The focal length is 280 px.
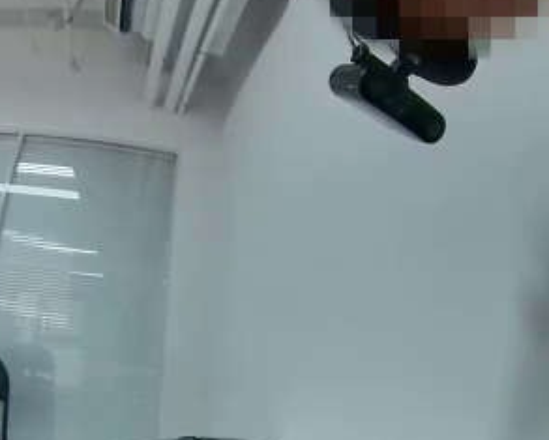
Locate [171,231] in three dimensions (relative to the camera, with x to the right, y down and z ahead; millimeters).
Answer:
(-625, 52, 1684)

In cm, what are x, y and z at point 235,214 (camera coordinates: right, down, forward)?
(-21.1, -3.4, 157.0)

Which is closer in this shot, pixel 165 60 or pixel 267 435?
pixel 267 435

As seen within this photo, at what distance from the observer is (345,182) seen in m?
0.86

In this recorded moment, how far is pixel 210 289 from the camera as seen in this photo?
166.2 cm

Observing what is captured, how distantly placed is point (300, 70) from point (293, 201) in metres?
0.56

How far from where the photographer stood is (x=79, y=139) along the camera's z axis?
5.216 feet

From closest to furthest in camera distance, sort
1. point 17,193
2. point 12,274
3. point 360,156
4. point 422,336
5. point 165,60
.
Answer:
point 422,336 < point 360,156 < point 12,274 < point 17,193 < point 165,60

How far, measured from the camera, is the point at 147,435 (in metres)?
1.18

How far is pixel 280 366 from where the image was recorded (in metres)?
0.92

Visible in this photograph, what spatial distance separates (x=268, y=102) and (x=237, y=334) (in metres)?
1.14

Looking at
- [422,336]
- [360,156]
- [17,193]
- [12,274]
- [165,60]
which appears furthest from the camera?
[165,60]

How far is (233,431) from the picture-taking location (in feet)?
3.46

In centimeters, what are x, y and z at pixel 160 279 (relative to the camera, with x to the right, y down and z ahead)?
(-66.3, 33.6, 154.5)

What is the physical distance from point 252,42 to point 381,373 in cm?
215.0

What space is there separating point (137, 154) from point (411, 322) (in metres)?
1.79

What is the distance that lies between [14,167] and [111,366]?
1390 mm

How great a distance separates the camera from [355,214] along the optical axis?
0.81 metres

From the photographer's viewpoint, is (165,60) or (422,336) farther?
(165,60)

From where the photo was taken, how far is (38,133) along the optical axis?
1461mm

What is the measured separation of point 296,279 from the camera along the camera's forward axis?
0.96 metres

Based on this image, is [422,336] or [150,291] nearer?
[422,336]

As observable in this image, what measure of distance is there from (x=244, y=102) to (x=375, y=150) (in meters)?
1.19
